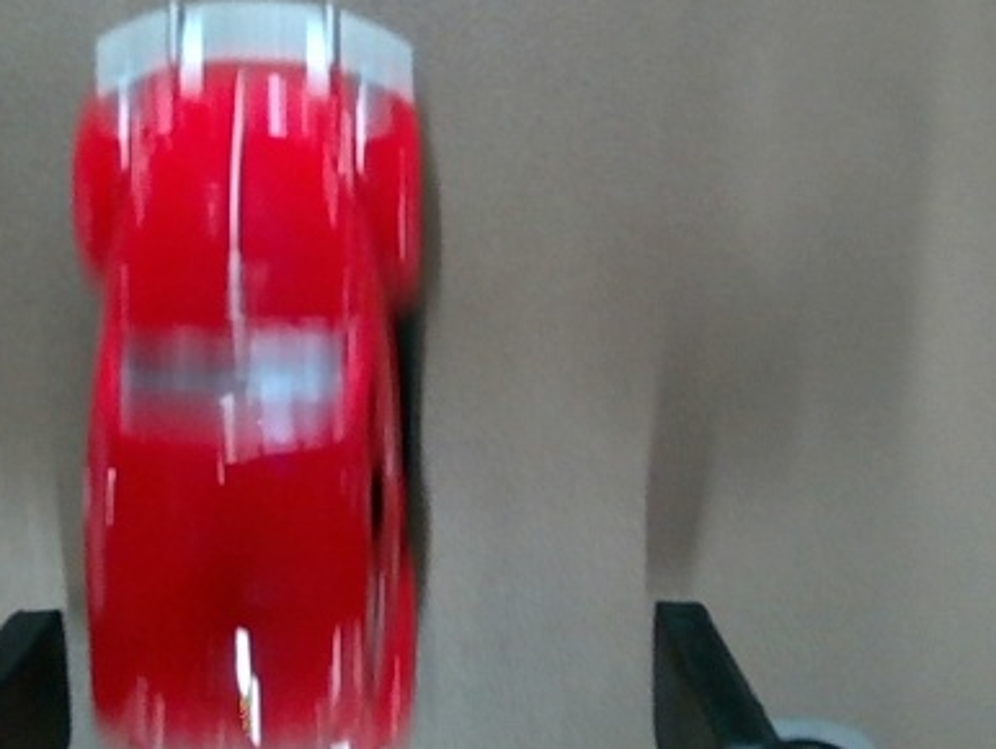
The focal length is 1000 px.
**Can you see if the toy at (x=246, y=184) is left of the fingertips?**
Yes.

